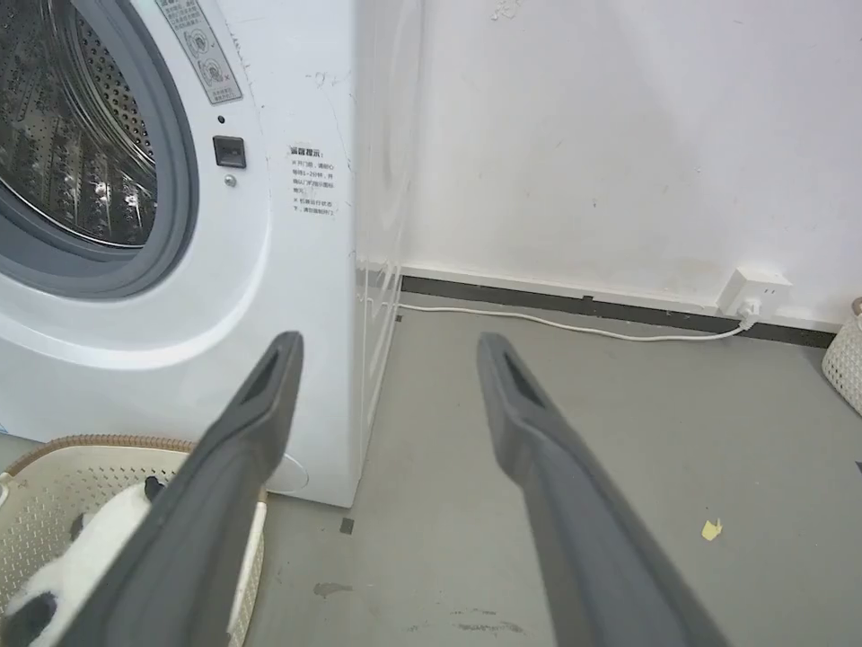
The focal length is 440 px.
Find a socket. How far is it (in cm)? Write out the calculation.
Location: (757, 284)
Edge pixels: (723, 289), (785, 300)
Size in pixels = √((785 − 723)² + (300 − 289)²) = 63 px
Physical size ≈ 11.5 cm
Distance = focal length × physical size / size in pixels = 440 × 11.5 / 63 = 80.3 cm
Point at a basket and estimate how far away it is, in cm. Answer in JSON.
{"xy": [66, 477], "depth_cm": 51.8}
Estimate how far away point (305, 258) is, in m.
0.34
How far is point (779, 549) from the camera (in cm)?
57.4
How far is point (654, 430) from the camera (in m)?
0.73
